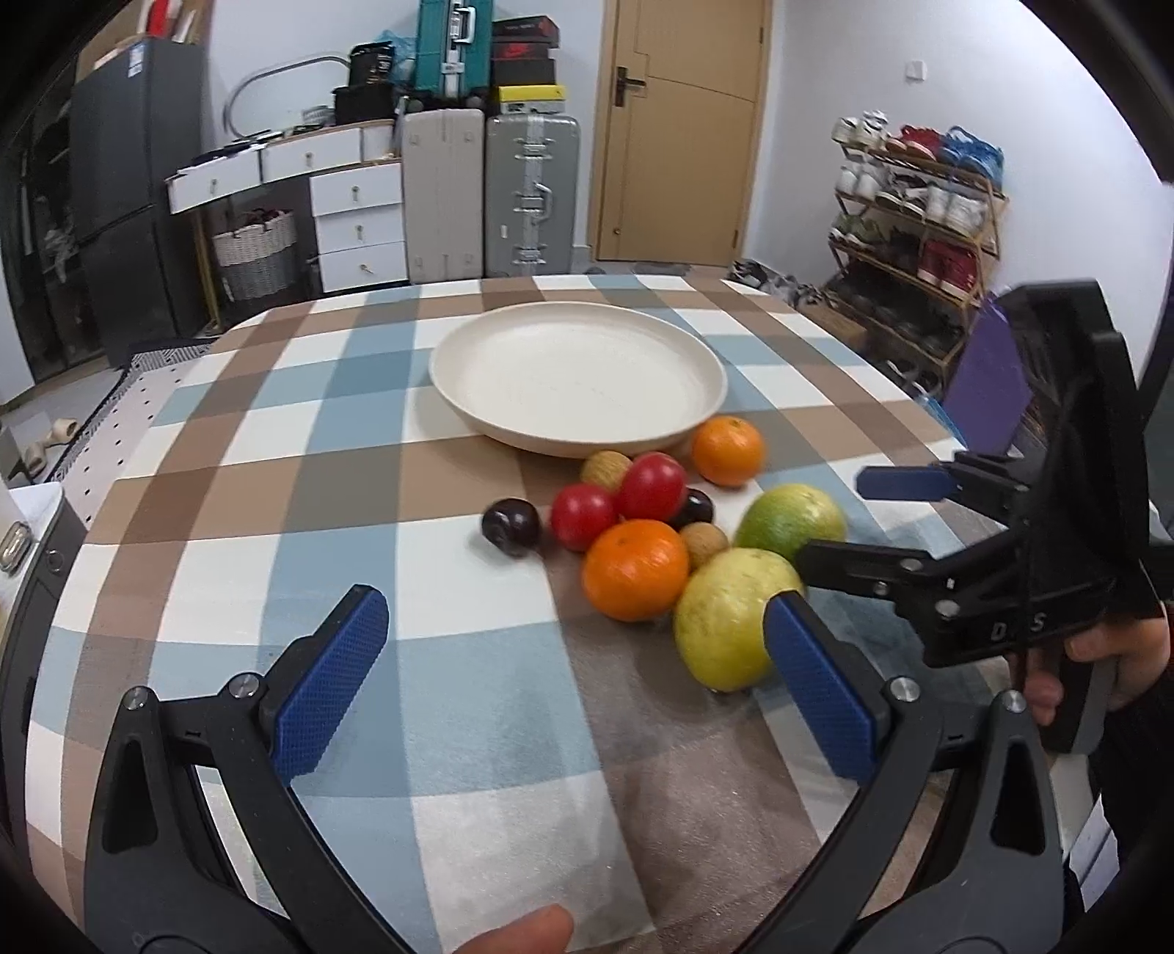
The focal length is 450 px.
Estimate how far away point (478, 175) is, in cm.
133.8
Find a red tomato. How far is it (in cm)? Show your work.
Location: (654, 481)
Endpoints: (622, 483), (685, 488)
Apparent size = sqrt((685 - 622)^2 + (488 - 483)^2) = 63 px
Actual size: about 2.7 cm
Depth = focal length * actual size / apparent size = 450 * 2.7 / 63 = 19.3 cm
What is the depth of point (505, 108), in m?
1.272
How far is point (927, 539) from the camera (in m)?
0.215
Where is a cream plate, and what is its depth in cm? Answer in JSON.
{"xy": [564, 379], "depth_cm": 31.5}
